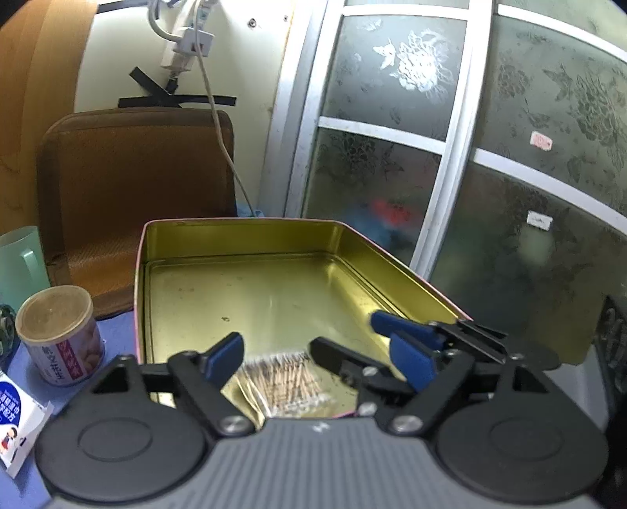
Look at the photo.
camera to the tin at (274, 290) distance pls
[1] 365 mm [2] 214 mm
[1] 365 mm
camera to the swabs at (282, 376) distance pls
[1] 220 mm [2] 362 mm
[1] 220 mm
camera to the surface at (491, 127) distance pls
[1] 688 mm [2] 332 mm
[2] 332 mm
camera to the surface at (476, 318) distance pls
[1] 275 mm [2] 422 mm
[2] 422 mm
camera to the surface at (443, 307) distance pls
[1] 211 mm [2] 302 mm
[2] 302 mm
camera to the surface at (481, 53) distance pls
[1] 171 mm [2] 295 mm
[2] 295 mm
